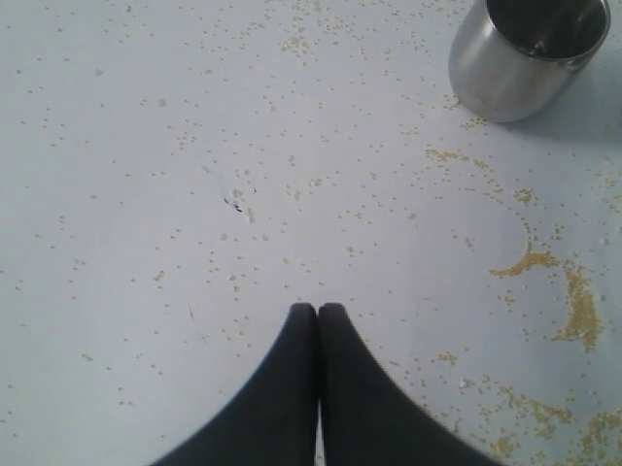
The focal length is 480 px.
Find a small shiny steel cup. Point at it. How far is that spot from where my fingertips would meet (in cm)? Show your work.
Where the fingertips would meet: at (316, 339), depth ≈ 12.0 cm
Small shiny steel cup: at (519, 50), depth ≈ 24.9 cm
Forward = object depth − fingertip depth = 24.9 − 12.0 = 12.9 cm
Right of the fingertips ≈ 10.6 cm
Down from the fingertips ≈ -11.5 cm
Total distance = √(forward² + right² + down²) = √(12.9² + 10.6² + (-11.5)²) = 20.3 cm
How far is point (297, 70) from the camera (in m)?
0.326
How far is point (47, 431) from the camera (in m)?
0.254
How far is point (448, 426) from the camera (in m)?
0.258
